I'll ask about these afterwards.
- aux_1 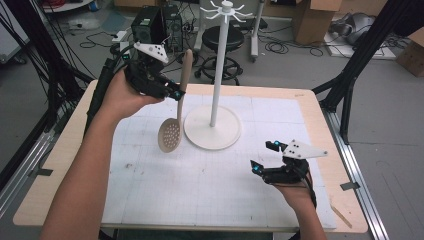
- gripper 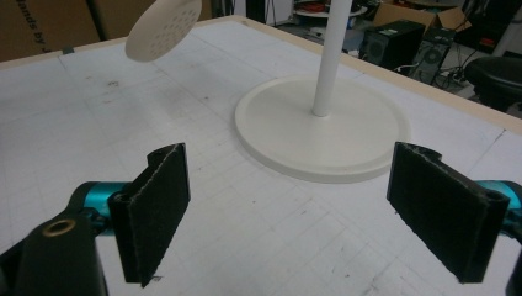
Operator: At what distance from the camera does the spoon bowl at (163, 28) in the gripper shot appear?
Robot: 29.3 cm
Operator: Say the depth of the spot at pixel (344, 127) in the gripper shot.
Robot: 29.9 cm
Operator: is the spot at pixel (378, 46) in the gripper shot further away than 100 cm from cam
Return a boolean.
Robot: true
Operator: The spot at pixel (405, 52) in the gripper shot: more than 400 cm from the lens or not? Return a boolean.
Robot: false
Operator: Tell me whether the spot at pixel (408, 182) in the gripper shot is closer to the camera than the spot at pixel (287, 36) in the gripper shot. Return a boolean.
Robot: true
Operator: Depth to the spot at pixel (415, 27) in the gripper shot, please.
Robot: 166.0 cm
